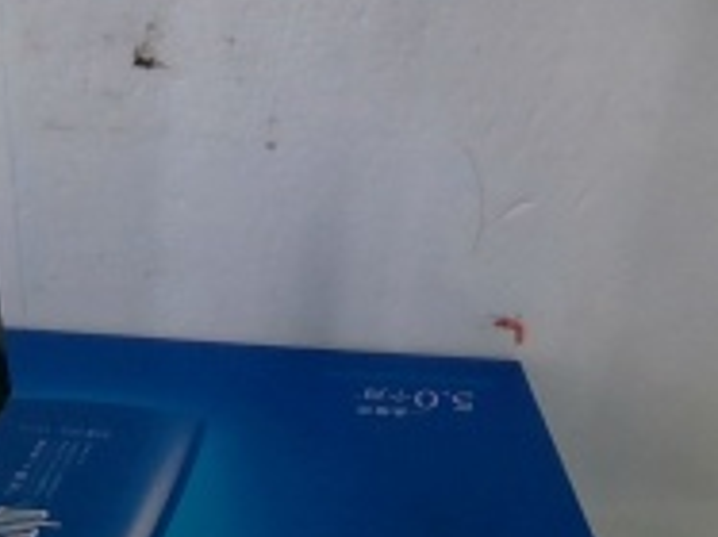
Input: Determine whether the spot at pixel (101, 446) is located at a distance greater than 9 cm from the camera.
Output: Yes.
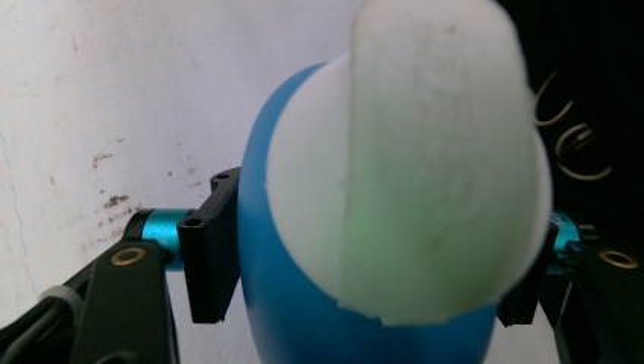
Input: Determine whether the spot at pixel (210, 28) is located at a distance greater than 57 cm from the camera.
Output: No.
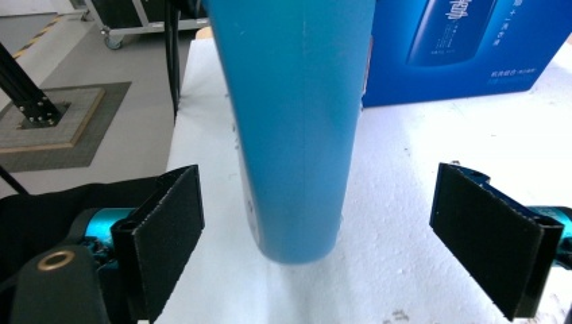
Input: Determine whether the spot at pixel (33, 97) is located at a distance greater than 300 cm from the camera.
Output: No.
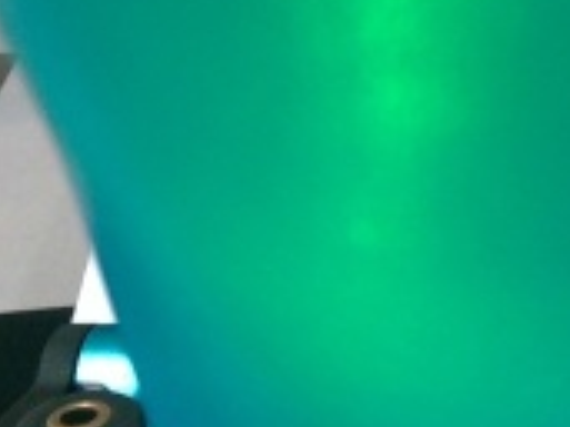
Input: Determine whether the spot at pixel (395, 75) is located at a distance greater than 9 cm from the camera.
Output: No.
